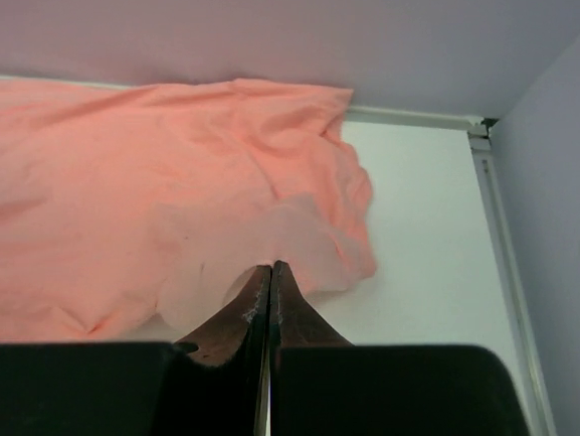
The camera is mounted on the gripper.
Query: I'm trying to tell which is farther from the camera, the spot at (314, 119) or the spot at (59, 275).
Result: the spot at (314, 119)
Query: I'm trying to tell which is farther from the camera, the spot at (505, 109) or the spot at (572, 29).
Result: the spot at (505, 109)
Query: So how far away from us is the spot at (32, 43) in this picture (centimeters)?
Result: about 51.0cm
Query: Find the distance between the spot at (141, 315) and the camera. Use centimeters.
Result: about 44.7cm
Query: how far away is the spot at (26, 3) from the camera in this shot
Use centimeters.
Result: about 45.8cm
